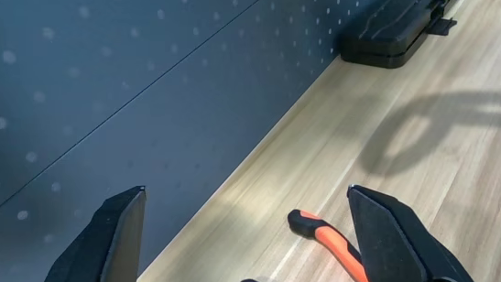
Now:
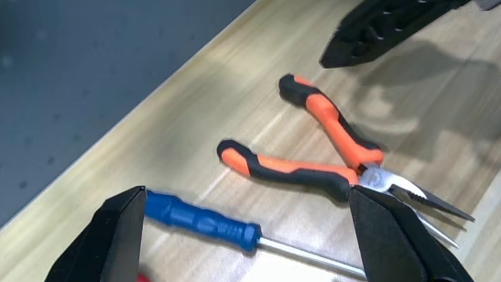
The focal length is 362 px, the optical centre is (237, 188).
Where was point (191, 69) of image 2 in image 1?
[207, 212]
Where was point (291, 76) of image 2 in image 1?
[298, 211]
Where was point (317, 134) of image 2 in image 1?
[330, 262]
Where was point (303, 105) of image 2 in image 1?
[313, 237]
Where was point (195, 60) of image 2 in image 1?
[210, 204]
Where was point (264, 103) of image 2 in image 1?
[277, 237]
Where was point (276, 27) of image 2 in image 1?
[278, 165]
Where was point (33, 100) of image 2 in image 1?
hidden
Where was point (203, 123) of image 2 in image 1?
[222, 263]
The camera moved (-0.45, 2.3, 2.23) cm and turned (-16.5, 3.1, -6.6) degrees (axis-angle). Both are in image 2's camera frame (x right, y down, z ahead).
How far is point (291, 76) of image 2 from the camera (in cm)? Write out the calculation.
In image 1: (298, 211)
Lens distortion: small
With the camera's turn undone = (298, 211) rotated by (16.5, -3.1, 6.6) degrees = (282, 112)
Parallax in y = 112 − 76 = 36 px
Pixels from centre = 112 − 188 = -76 px
Depth = (focal length × move down − pixels from centre × move ahead) / parallax = (362 × 2.3 − (-76) × 2.23) / 36 = (832.6 − (-169.48)) / 36 = 1002.08 / 36 = 27.8 cm
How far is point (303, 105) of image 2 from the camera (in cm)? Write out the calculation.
In image 1: (313, 237)
Lens distortion: small
With the camera's turn undone = (313, 237) rotated by (16.5, -3.1, 6.6) degrees = (293, 140)
Parallax in y = 140 − 105 = 35 px
Pixels from centre = 140 − 188 = -48 px
Depth = (focal length × move down − pixels from centre × move ahead) / parallax = (362 × 2.3 − (-48) × 2.23) / 35 = (832.6 − (-107.04)) / 35 = 939.64 / 35 = 26.8 cm
